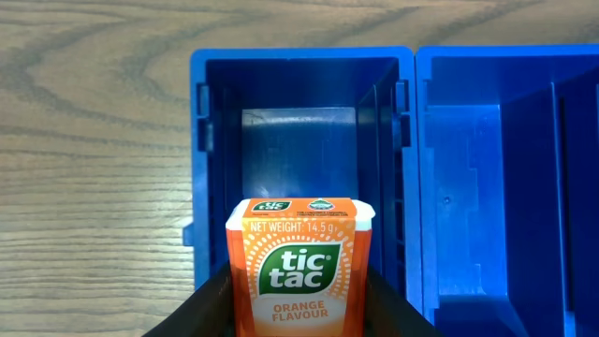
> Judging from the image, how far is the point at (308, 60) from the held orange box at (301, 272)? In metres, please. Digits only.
0.10
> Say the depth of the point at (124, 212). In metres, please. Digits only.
0.21
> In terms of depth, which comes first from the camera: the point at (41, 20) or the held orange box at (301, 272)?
held orange box at (301, 272)
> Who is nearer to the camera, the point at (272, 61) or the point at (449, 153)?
point at (272, 61)
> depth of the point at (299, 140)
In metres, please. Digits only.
0.21
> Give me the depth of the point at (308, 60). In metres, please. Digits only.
0.14
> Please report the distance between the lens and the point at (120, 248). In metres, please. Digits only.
0.21
